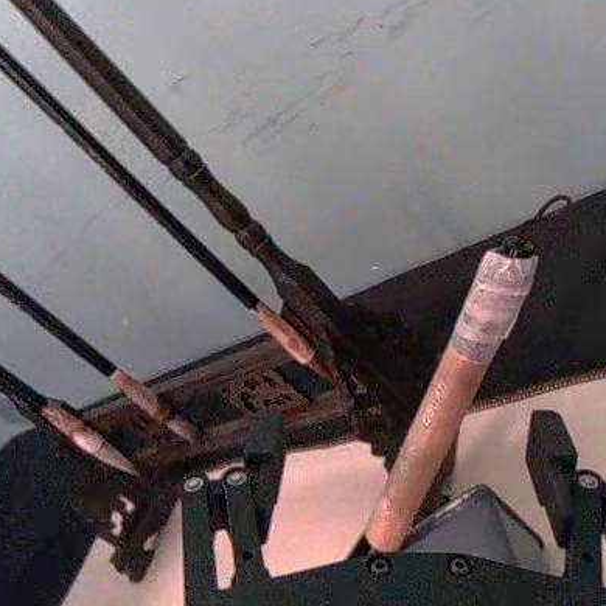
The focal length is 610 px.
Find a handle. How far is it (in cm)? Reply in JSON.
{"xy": [460, 359], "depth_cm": 17.7}
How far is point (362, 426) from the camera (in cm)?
28.2
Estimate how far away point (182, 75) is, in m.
0.431
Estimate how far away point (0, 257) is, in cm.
61.4
